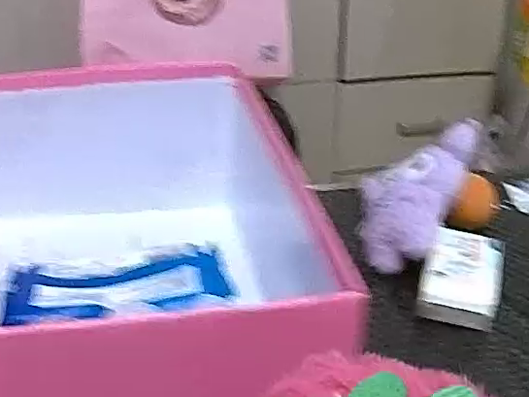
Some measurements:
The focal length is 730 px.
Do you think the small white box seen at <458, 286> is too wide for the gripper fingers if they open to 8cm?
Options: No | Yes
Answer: No
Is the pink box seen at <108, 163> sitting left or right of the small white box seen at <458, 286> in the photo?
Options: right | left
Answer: left
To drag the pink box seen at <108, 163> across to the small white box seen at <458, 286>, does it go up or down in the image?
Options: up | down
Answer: down
